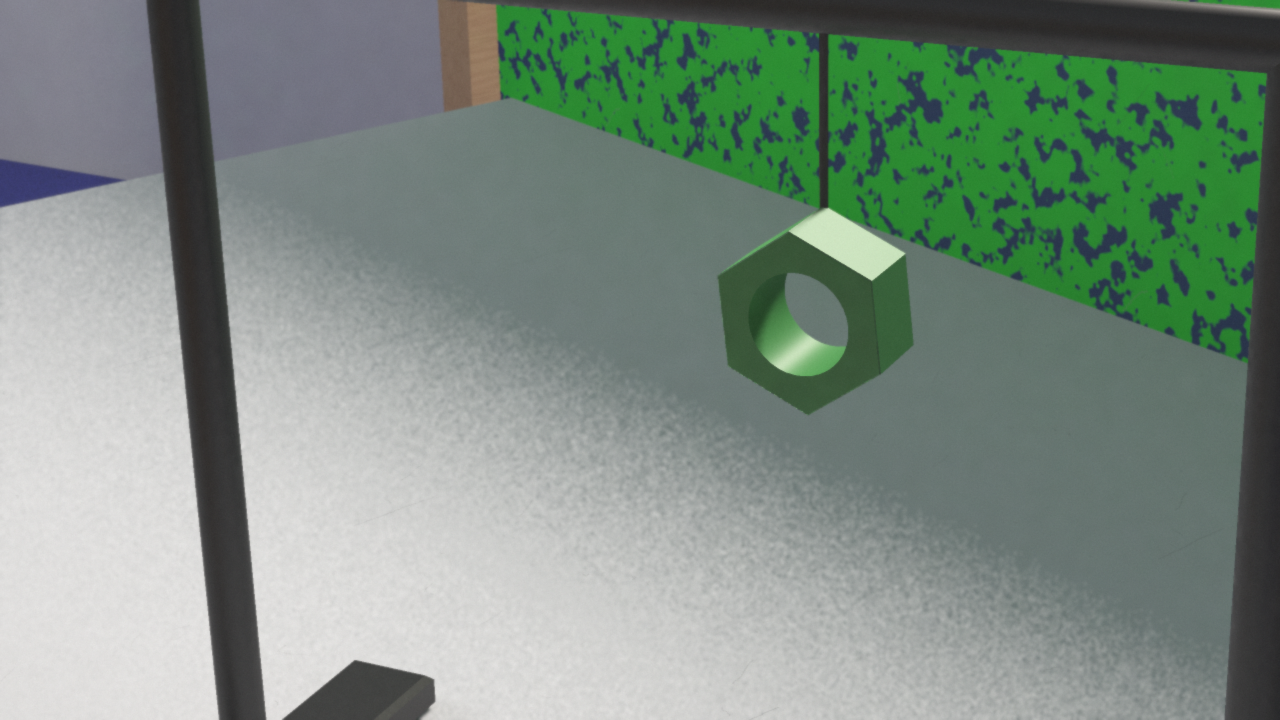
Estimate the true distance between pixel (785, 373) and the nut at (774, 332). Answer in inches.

0.5 inches.

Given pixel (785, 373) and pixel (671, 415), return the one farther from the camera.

Pixel (671, 415).

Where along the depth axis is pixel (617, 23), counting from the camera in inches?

53.4 inches.

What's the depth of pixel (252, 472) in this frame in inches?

38.0 inches.

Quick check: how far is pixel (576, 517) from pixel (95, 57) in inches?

120.9 inches.

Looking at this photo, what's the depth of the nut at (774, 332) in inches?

23.0 inches.

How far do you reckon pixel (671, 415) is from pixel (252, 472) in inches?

6.7 inches.

